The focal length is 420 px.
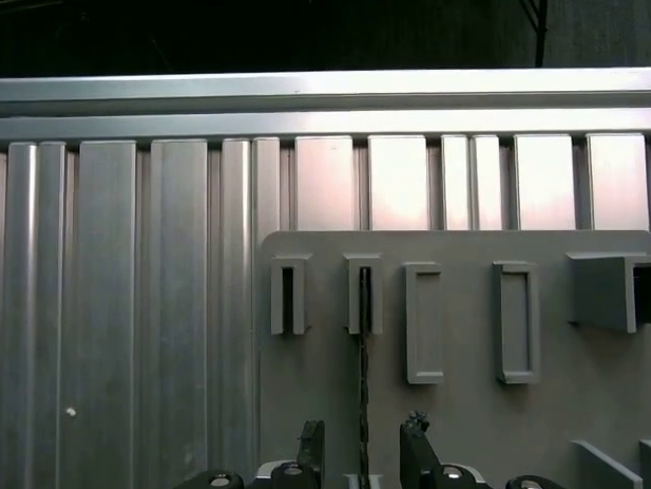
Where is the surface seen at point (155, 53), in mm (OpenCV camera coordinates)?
(-424, -477, 1038)

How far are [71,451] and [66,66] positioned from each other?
3.668 feet

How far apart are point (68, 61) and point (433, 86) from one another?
1139mm

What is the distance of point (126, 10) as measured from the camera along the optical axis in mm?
1045

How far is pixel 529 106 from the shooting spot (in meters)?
0.23

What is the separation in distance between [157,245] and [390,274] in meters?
0.12

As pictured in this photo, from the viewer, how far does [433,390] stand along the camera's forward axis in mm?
214

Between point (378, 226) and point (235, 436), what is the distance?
5.30 inches

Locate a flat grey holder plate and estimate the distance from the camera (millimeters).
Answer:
(462, 432), 213 millimeters

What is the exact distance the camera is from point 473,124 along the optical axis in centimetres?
22.8

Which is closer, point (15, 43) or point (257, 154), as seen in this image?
point (257, 154)

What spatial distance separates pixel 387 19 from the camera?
1.04 metres

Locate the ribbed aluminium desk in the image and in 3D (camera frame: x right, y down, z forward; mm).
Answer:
(114, 306), at (-113, 33, 223)

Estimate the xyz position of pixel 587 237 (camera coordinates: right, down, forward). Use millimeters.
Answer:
(138, -4, 220)

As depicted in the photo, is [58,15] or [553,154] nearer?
[553,154]

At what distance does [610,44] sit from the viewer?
104.0 centimetres

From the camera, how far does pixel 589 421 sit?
8.43 inches

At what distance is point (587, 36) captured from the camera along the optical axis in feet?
3.42
